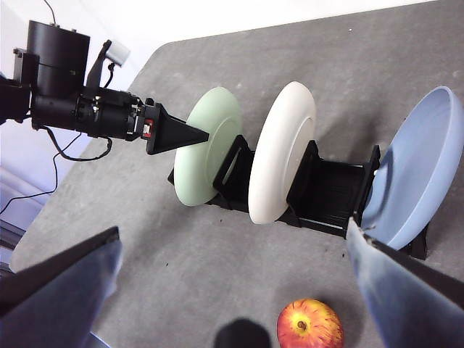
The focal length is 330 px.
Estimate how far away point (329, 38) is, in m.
0.711
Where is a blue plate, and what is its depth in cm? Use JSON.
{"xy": [415, 175], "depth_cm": 39.0}
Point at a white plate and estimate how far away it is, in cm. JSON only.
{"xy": [287, 133], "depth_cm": 36.7}
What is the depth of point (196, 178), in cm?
47.2
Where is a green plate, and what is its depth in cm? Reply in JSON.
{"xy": [214, 114], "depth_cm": 46.4}
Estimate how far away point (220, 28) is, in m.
0.931
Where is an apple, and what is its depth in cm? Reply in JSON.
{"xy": [308, 324], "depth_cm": 36.2}
